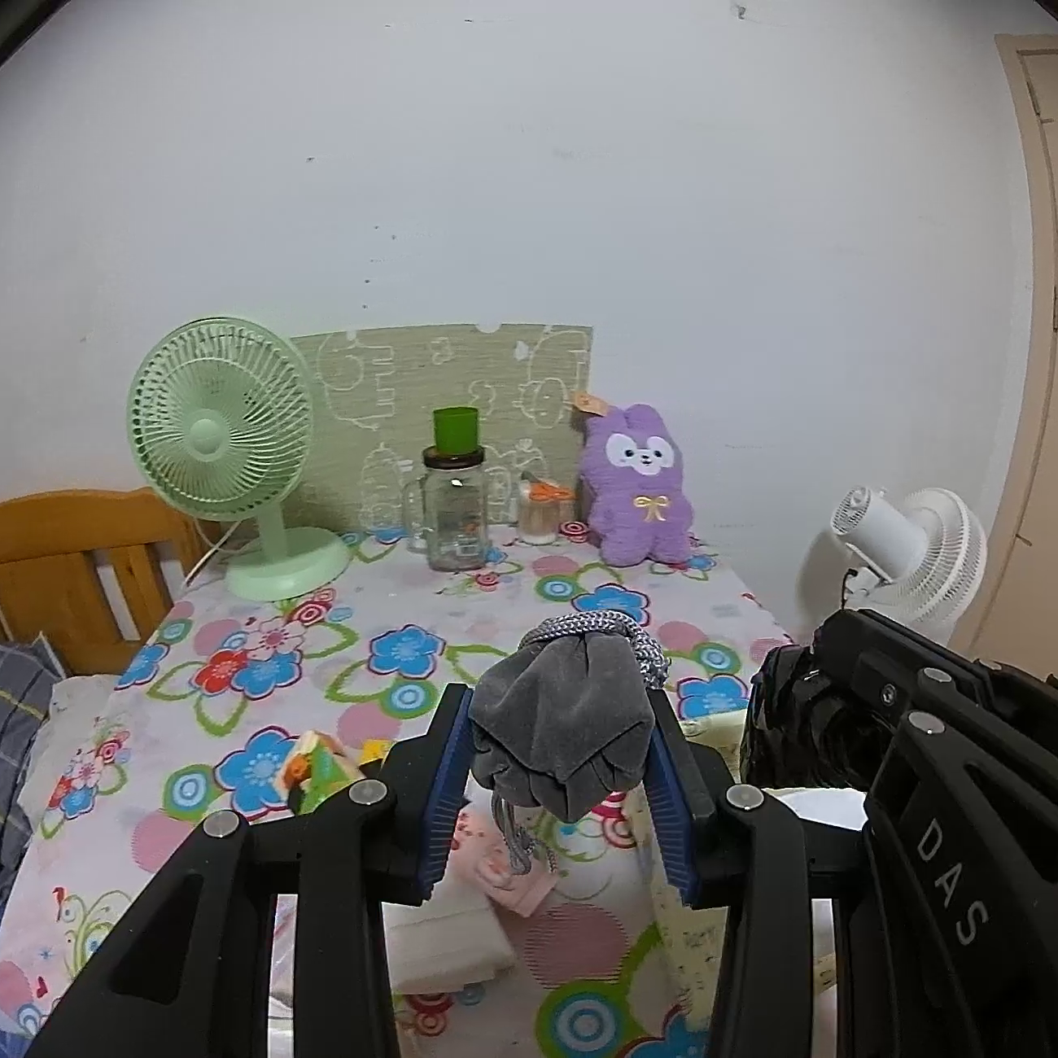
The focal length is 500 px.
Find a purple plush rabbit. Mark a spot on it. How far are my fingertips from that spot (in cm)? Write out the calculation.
Where the fingertips would meet: pixel (550, 699), depth ≈ 13.1 cm
Purple plush rabbit: pixel (643, 512), depth ≈ 59.0 cm
Forward = object depth − fingertip depth = 59.0 − 13.1 = 45.9 cm
Right of the fingertips ≈ 11.0 cm
Down from the fingertips ≈ -10.2 cm
Straight-line distance = √(forward² + right² + down²) = √(45.9² + 11.0² + (-10.2)²) = 48.3 cm
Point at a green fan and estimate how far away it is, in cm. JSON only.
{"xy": [218, 409], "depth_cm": 36.7}
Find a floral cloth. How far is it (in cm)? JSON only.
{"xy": [209, 706], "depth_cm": 35.4}
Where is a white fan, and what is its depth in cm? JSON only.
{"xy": [923, 553], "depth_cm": 63.2}
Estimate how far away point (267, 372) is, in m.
0.378
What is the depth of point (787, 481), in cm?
76.3
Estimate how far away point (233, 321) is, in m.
0.346
